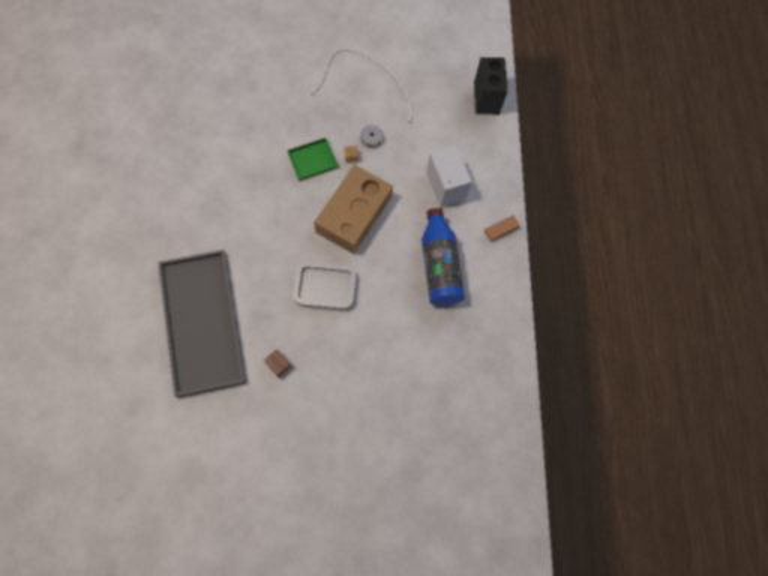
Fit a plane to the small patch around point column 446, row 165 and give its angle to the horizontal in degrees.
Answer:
1
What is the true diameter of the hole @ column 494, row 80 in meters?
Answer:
0.024
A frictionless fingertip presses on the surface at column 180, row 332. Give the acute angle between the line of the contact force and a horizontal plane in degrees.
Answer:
90
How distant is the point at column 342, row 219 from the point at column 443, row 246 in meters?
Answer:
0.180
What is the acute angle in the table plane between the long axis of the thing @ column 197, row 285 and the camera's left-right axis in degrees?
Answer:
77
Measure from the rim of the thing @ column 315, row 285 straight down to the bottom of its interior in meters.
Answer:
0.012
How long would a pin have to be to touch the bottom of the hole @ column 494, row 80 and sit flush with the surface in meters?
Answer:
0.013
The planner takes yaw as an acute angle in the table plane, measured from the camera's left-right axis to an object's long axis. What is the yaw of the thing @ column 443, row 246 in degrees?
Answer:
84
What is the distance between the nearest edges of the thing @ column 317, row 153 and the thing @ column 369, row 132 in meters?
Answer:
0.059
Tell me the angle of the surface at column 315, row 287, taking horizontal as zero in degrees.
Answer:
0
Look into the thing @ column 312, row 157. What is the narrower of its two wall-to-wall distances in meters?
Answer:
0.060
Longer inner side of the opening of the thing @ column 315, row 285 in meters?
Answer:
0.087
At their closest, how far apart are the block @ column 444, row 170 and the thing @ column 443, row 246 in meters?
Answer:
0.021
